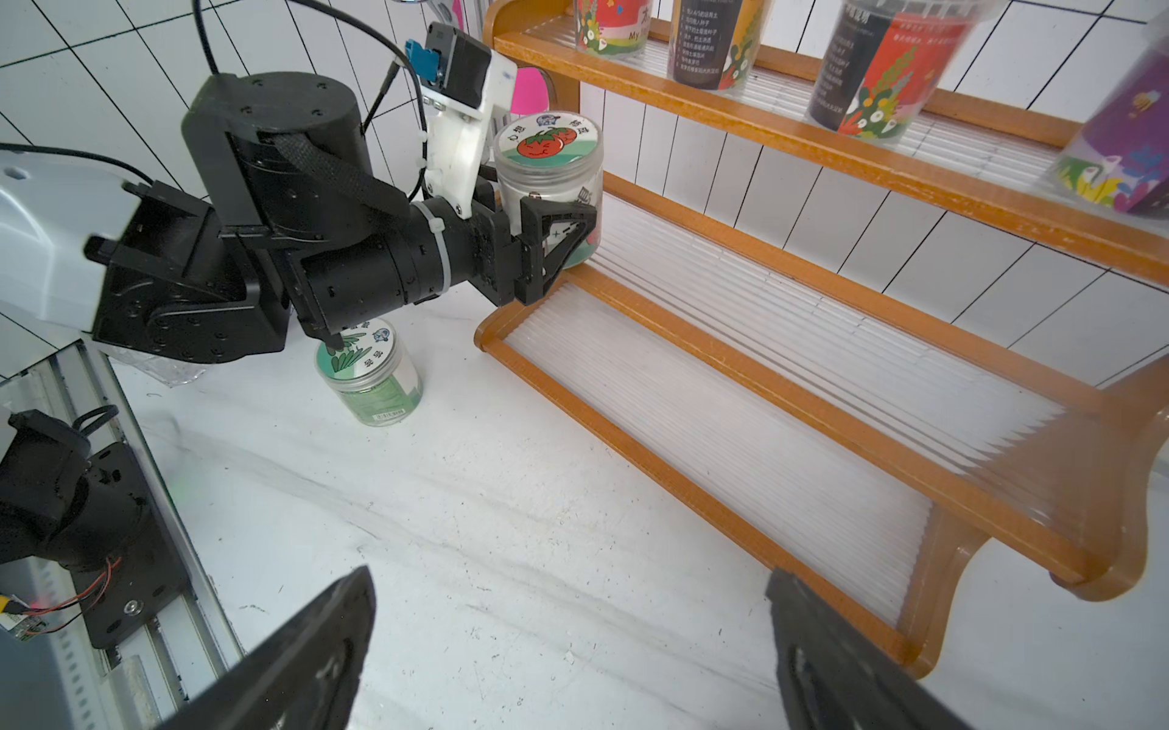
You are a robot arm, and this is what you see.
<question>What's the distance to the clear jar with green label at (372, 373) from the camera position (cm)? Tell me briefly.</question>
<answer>Around 40.0 centimeters.</answer>
